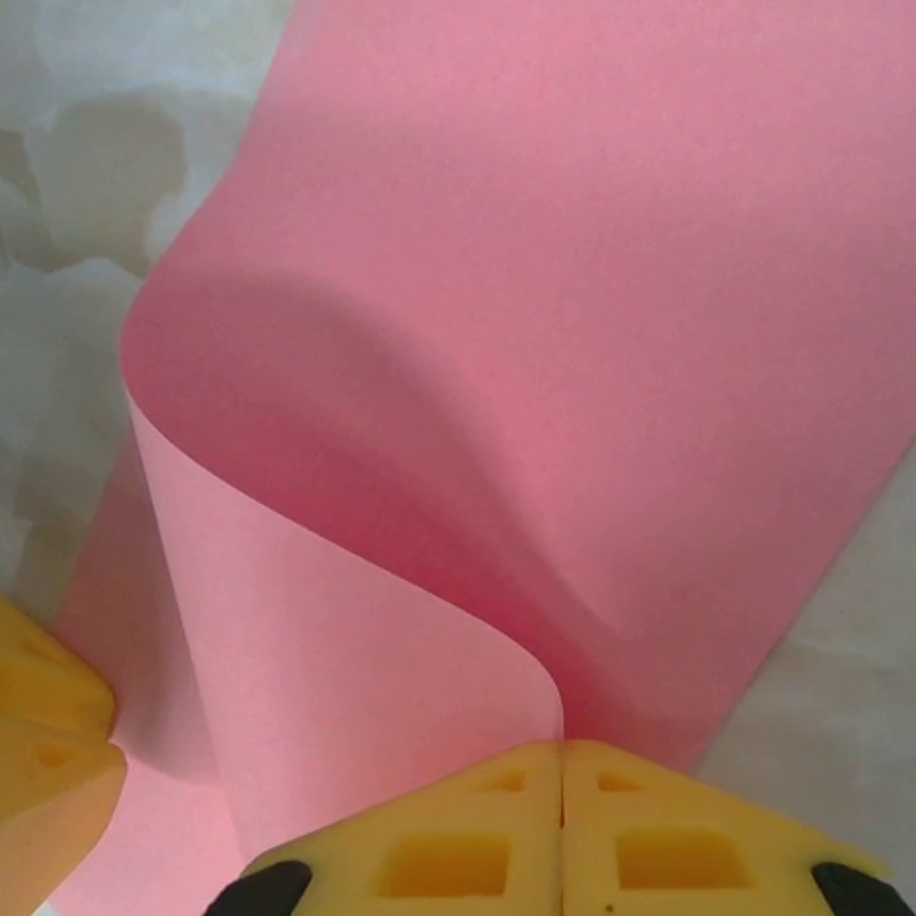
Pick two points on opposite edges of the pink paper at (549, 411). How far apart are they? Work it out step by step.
Real size ~ 9.6 cm
Endpoints: (216, 191), (812, 584)
Apparent size = sqrt((812 - 216)**2 + (584 - 191)**2) = 714 px
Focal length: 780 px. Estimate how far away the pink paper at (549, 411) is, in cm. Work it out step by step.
Depth = focal length * real size / apparent size = 780 * 9.6 / 714 = 10.5 cm
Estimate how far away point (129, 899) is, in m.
0.127
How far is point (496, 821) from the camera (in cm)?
7.0
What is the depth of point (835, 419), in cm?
8.9
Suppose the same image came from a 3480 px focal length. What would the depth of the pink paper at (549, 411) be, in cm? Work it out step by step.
Depth = focal length * real size / apparent size = 3480 * 9.6 / 714 = 46.8 cm
